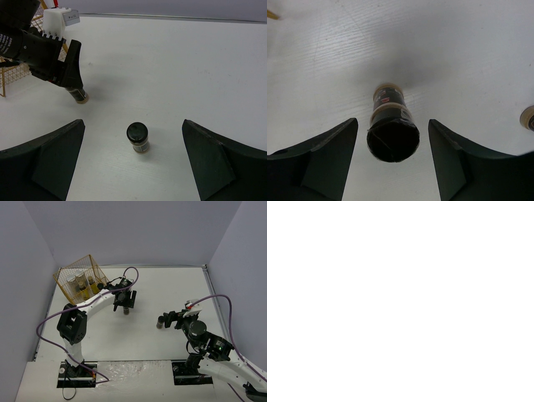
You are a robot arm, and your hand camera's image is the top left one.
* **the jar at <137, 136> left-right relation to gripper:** Right.
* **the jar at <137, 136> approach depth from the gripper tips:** 3 in.
